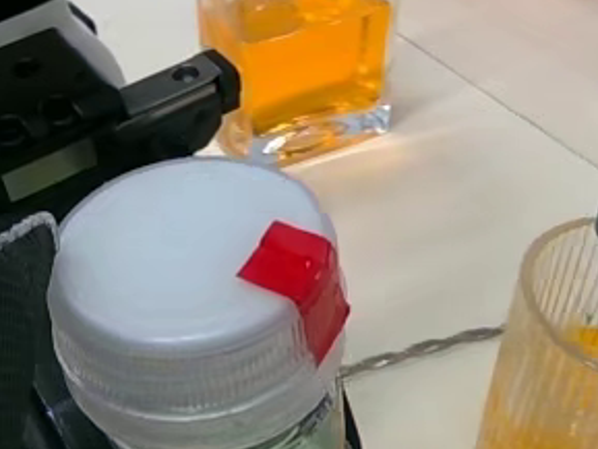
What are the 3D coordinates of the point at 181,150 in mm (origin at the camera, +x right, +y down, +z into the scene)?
(-25, -16, 173)

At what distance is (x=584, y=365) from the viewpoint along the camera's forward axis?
0.726 ft

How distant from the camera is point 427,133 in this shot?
17.88 inches

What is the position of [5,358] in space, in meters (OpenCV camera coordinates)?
(-0.030, 0.014, 0.083)

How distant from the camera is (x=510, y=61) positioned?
0.51m

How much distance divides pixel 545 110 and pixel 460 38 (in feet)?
0.29

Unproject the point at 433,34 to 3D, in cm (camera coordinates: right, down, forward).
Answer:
(8.9, -12.6, 53.6)

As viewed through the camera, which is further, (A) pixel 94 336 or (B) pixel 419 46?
(B) pixel 419 46

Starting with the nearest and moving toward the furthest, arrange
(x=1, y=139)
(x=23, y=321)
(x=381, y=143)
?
(x=23, y=321), (x=1, y=139), (x=381, y=143)

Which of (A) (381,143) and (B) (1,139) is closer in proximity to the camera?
(B) (1,139)

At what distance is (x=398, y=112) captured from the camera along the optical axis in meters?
0.47

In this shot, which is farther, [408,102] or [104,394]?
[408,102]

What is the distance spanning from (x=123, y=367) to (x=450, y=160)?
0.36 m

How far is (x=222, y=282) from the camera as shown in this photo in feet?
0.31

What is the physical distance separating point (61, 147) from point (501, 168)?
32.1 centimetres

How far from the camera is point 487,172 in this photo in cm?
43.0

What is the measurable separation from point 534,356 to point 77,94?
0.15 metres

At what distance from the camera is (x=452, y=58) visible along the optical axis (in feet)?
1.68

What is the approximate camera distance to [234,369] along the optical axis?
0.297 ft

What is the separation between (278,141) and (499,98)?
0.15 m

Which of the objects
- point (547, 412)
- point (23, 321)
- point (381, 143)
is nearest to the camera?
point (23, 321)

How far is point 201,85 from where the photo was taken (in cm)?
16.6

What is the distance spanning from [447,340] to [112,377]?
26.2 cm
